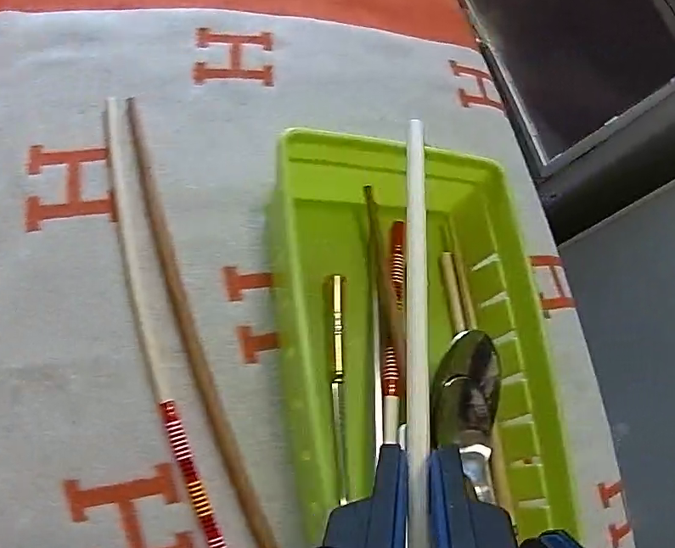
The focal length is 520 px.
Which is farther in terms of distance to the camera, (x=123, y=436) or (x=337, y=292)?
(x=337, y=292)

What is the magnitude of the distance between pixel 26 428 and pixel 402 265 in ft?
0.60

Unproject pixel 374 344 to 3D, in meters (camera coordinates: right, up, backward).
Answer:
(0.017, -0.032, -0.237)

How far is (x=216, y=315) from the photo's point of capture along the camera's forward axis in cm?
21.9

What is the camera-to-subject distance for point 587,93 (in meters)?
0.61

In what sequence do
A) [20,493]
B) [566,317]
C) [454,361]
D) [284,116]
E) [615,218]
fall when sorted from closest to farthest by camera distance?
[20,493] < [454,361] < [284,116] < [566,317] < [615,218]

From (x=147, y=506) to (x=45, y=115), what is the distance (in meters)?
0.18

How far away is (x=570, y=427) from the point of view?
0.27 meters

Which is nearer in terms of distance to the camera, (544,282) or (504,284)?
(504,284)

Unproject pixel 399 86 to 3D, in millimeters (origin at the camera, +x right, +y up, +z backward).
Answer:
(36, 119, -315)

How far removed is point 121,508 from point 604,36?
2.327 ft

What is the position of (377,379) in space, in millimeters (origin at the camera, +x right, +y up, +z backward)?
(17, -46, -224)

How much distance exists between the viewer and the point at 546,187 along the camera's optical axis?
2.303 ft

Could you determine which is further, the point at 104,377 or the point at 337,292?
the point at 337,292

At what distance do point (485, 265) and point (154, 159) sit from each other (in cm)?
17.1

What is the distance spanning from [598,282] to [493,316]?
48.5 centimetres

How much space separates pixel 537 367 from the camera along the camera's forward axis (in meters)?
0.22

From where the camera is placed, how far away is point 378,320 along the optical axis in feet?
0.78

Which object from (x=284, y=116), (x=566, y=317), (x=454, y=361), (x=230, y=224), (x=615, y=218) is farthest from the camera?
(x=615, y=218)

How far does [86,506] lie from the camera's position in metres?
0.17

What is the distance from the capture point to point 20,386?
0.579ft

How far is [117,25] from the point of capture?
0.832 feet

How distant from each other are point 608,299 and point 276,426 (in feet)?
1.88
